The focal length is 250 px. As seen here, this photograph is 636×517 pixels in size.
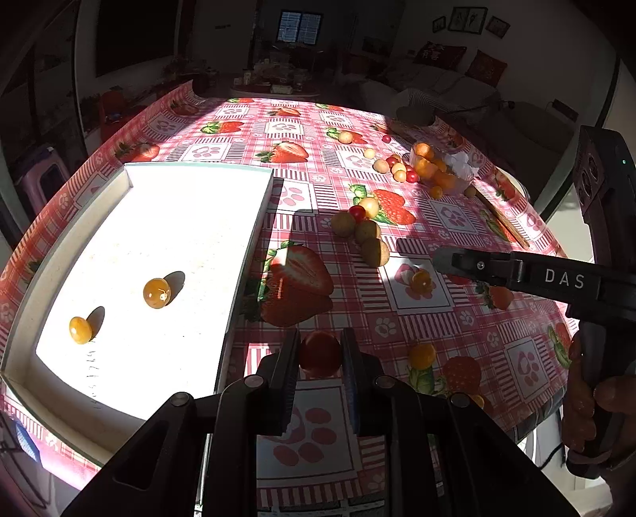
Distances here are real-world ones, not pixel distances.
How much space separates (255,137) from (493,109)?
5.782ft

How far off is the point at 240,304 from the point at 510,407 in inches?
10.38

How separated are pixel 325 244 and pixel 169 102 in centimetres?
50.9

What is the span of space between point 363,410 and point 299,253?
0.170 meters

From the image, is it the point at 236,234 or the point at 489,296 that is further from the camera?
the point at 489,296

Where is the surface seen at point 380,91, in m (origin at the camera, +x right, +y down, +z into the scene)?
(0.544, -1.627, 1.736)

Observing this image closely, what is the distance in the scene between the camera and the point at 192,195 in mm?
242

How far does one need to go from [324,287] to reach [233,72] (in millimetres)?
3634

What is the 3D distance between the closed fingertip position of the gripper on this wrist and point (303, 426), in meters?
0.064

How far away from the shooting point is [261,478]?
0.106 m

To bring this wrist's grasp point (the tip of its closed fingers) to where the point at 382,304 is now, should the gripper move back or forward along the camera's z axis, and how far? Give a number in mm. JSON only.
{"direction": "forward", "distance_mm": 75}

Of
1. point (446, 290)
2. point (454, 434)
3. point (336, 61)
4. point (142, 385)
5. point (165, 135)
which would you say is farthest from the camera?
point (336, 61)

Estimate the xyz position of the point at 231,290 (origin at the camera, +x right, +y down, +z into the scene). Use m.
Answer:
(-0.069, 0.014, 0.182)

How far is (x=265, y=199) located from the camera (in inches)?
8.69

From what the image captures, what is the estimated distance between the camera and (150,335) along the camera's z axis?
0.468 feet

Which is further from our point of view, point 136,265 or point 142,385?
point 136,265

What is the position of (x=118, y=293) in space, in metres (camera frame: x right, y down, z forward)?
(-0.169, 0.018, 0.153)

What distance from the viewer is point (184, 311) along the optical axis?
161 millimetres

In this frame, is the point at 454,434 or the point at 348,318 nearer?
the point at 454,434

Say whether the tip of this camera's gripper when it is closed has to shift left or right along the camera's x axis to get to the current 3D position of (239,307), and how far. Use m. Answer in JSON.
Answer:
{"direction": "left", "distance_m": 0.059}

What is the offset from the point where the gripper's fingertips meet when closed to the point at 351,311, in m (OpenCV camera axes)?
(0.026, -0.002, 0.065)

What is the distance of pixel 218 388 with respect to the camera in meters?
0.110

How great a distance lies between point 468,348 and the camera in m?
0.191

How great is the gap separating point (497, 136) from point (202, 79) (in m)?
3.329

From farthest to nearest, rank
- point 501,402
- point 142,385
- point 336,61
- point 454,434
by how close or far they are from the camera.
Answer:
point 336,61
point 501,402
point 142,385
point 454,434

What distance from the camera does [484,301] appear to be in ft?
0.762

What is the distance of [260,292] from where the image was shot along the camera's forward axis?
0.623 feet
